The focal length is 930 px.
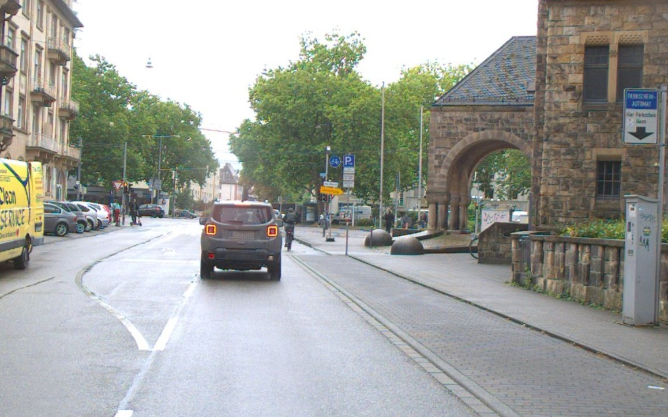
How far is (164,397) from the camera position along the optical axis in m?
7.41

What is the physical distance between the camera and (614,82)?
24.0 metres

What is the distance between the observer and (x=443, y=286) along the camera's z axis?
762 inches

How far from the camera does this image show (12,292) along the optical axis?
1578 cm

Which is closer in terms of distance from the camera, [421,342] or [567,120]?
[421,342]

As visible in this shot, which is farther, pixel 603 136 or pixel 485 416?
pixel 603 136

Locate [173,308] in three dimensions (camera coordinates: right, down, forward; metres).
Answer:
(-2.40, 1.43, 13.83)

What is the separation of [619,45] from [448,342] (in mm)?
15491

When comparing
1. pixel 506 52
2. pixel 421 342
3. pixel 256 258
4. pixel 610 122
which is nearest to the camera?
pixel 421 342

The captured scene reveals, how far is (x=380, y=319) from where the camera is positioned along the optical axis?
1332 cm

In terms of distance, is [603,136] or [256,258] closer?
[256,258]

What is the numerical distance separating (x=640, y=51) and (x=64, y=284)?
50.2ft

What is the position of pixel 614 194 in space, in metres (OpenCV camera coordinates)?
(7.07, -0.33, 24.09)

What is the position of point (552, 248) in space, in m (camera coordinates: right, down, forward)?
(4.23, 0.75, 18.41)

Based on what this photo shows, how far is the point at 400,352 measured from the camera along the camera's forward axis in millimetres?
10278

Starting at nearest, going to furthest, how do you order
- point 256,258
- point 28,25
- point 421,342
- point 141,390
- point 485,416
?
point 485,416
point 141,390
point 421,342
point 256,258
point 28,25

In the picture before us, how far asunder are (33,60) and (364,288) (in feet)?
163

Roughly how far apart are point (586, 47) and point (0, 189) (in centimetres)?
1484

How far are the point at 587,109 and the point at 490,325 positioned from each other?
12.4 metres

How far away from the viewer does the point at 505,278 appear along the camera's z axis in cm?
2168

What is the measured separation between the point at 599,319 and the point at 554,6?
12755mm

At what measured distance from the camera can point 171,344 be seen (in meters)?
10.2

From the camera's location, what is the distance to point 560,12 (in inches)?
960
